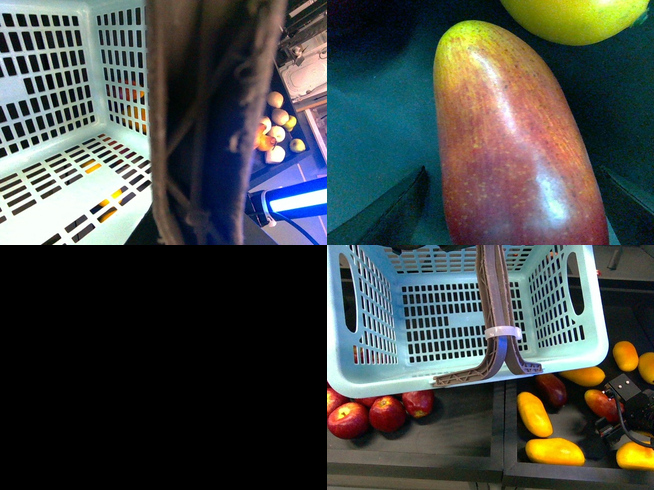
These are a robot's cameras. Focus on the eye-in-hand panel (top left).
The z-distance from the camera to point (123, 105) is 31.5 cm.
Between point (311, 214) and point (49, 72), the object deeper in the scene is point (311, 214).
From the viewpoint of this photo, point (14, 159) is 27.2 cm away.
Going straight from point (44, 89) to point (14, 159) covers 10.4 cm.
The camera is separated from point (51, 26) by 25.5 cm.
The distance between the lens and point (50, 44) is 26.0 cm.
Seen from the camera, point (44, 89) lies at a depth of 27.3 cm.
